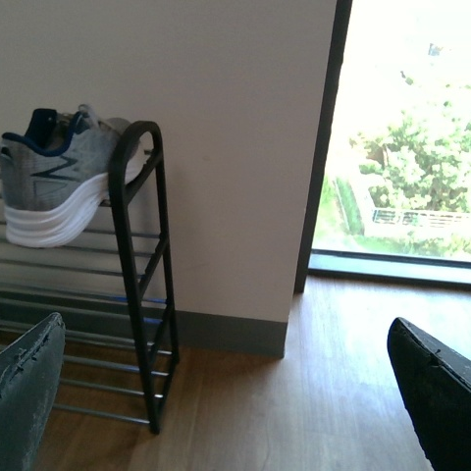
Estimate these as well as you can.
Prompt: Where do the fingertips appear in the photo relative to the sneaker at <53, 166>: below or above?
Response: The fingertips appear below the sneaker at <53, 166> in the photo.

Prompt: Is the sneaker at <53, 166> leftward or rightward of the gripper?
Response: Left for the sneaker at <53, 166>.

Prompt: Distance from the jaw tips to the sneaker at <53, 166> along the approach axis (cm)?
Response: 31.1 cm in the pointing direction.

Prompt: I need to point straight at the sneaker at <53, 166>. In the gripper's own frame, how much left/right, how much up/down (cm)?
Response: Move the gripper 15.5 cm to the left and 6.6 cm down.

